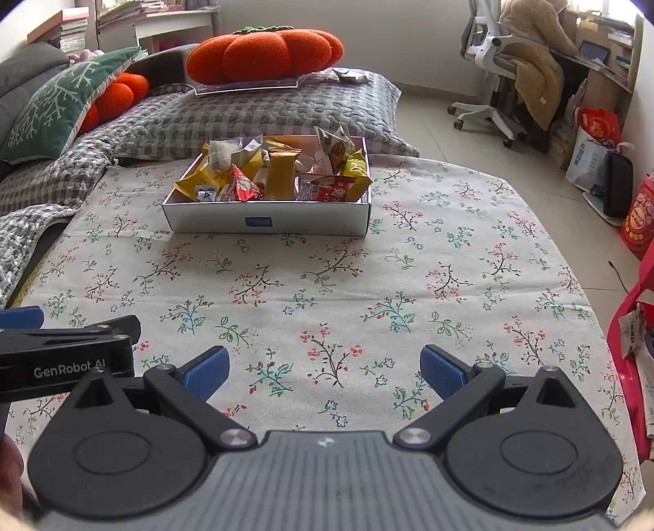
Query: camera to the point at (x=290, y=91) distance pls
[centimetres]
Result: About 56 centimetres from the camera.
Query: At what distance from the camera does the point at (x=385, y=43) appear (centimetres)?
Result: I'd say 174 centimetres.
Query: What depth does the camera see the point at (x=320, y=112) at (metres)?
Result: Around 0.49 metres.
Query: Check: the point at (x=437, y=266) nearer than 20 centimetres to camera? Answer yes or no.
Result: no
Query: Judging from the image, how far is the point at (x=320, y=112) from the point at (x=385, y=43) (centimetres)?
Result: Around 197 centimetres.
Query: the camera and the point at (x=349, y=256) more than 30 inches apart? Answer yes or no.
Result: no
